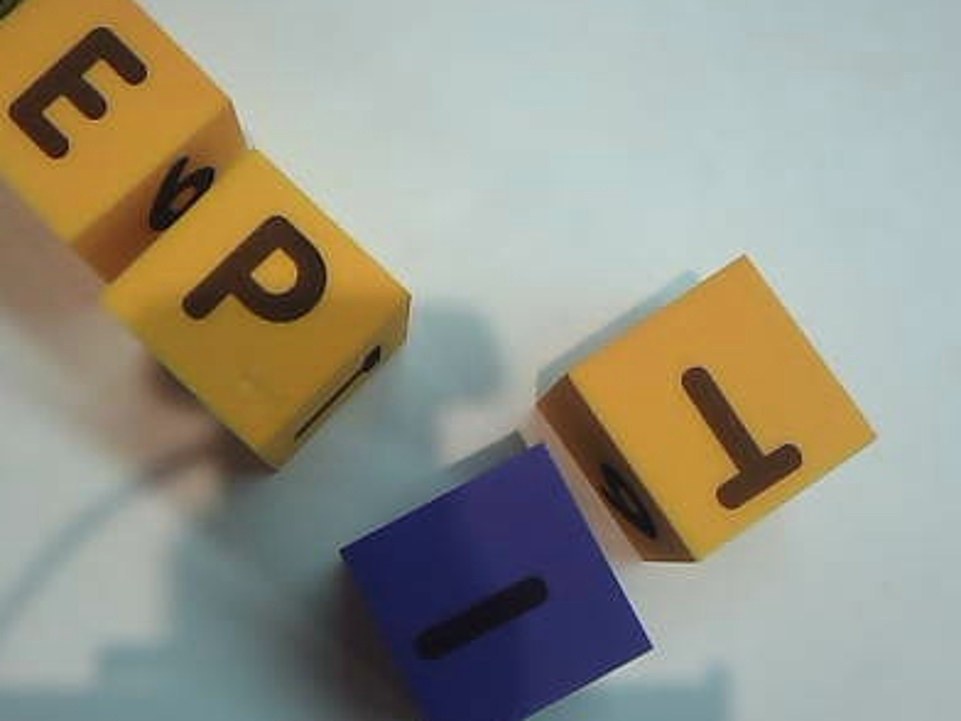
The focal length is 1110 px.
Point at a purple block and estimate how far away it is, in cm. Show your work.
Location: (496, 599)
Edges: (439, 496), (548, 702)
Apparent size = sqrt((548 - 439)**2 + (702 - 496)**2) = 233 px
Physical size ~ 4.9 cm
Distance = focal length * physical size / apparent size = 1110 * 4.9 / 233 = 23.3 cm
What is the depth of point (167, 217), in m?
0.281
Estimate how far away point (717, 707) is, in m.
0.287
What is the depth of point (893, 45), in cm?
31.4
